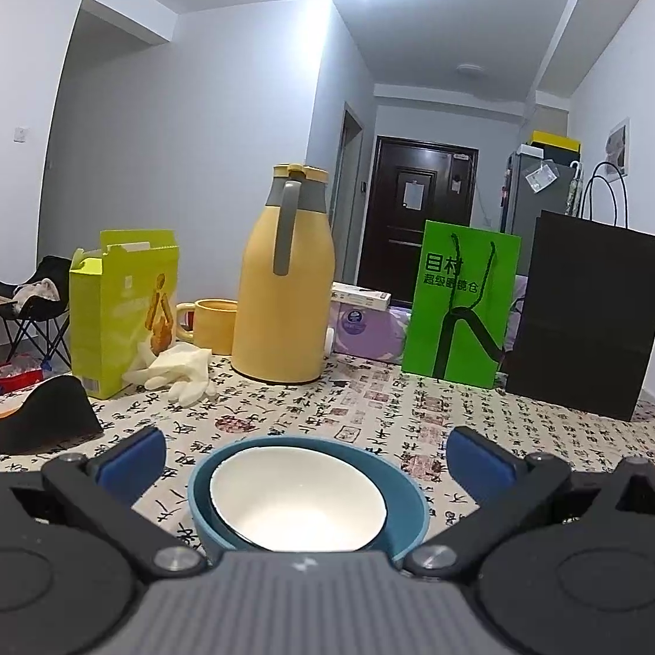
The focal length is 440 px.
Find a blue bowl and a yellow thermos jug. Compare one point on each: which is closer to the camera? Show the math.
Blue bowl: pixel (409, 513), depth ≈ 27.5 cm
Yellow thermos jug: pixel (287, 268), depth ≈ 61.1 cm
Depths: 27.5 < 61.1
Closer to the camera: blue bowl
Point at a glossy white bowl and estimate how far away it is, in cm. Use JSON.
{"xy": [281, 497], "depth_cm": 31.8}
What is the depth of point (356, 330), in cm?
84.9
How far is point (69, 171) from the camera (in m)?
3.625
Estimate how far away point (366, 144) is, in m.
4.808
